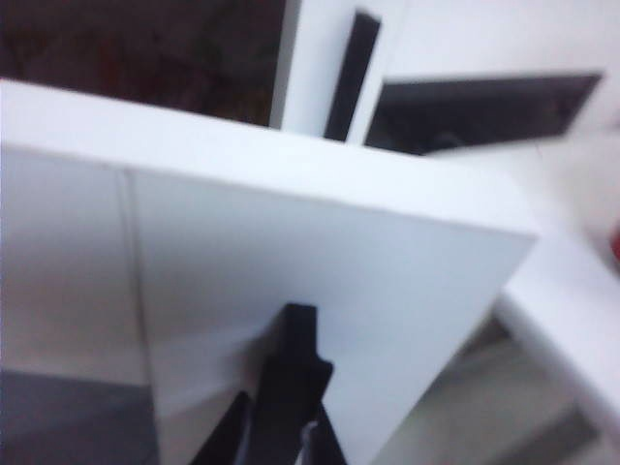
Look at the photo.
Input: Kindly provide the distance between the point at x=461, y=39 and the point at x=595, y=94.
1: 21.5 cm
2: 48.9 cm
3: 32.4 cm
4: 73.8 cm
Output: 1
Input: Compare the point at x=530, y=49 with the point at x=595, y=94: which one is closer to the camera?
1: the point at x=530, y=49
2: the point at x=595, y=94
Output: 1
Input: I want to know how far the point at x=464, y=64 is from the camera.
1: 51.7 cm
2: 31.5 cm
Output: 2
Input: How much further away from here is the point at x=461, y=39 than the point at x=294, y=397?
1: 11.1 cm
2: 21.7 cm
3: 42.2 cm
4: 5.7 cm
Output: 2
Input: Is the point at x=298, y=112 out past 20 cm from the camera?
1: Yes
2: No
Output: 1
